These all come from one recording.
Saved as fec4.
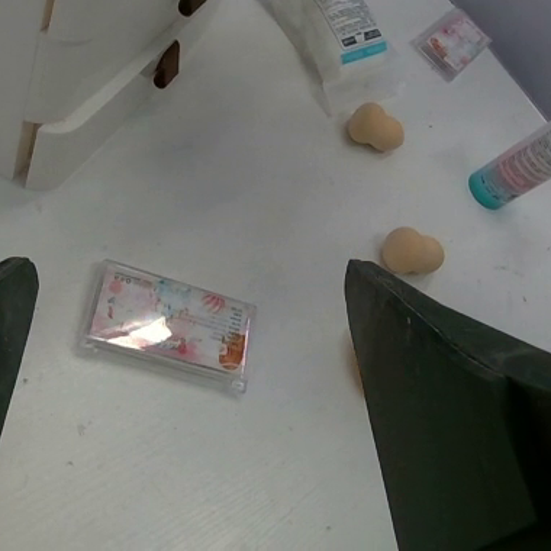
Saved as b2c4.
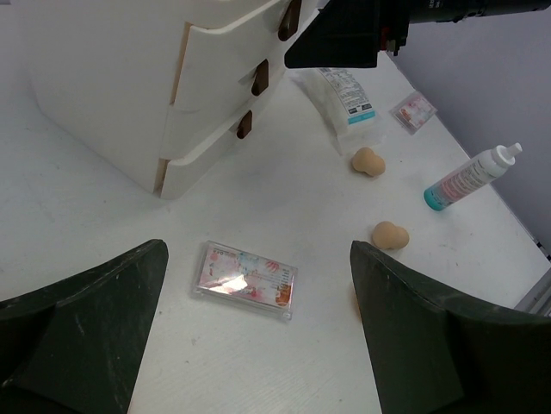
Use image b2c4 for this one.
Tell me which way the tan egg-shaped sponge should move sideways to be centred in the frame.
left

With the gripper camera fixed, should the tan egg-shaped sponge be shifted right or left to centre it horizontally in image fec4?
left

